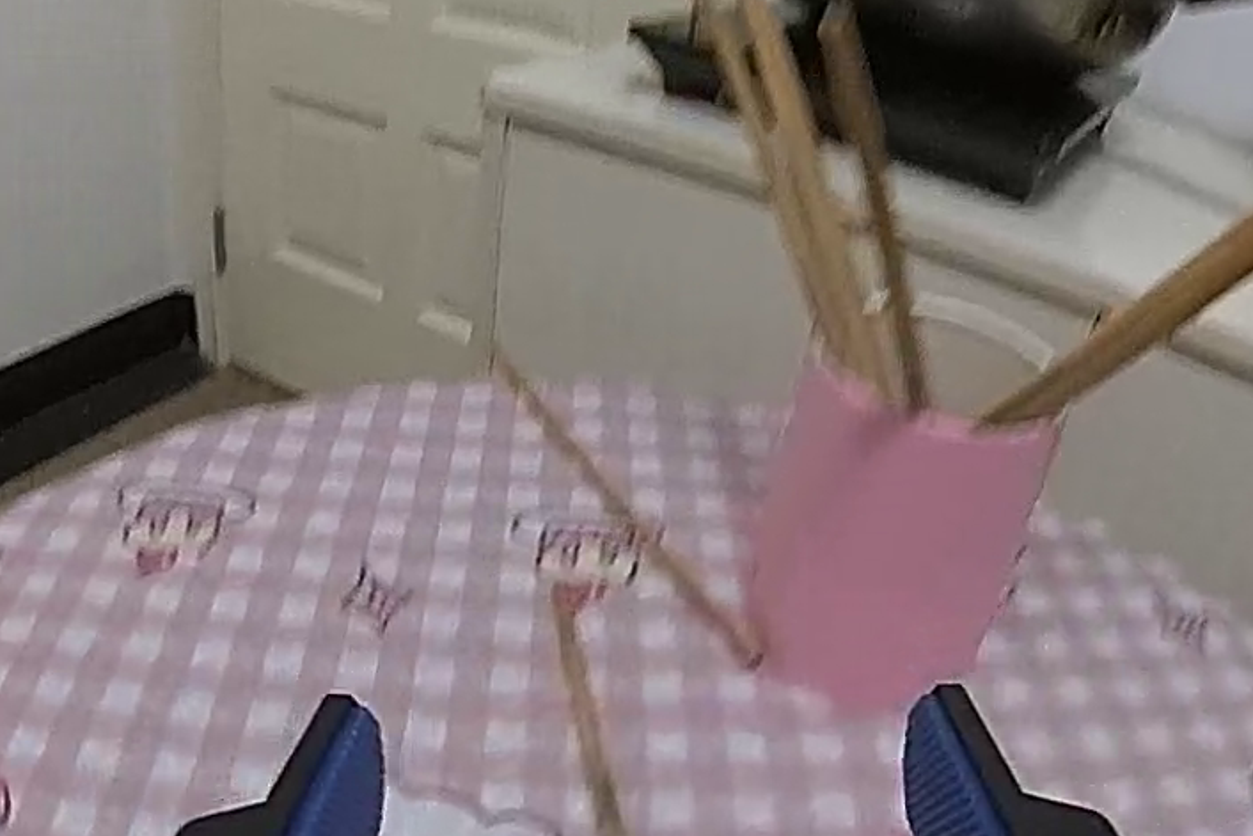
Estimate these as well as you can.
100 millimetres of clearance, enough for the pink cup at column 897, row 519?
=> Yes.
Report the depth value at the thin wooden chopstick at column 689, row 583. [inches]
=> Around 15 inches.
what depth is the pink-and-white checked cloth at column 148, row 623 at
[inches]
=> Around 13 inches.
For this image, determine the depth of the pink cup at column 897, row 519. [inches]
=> Around 12 inches.
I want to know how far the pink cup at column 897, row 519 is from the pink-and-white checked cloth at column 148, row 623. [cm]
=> Around 24 centimetres.
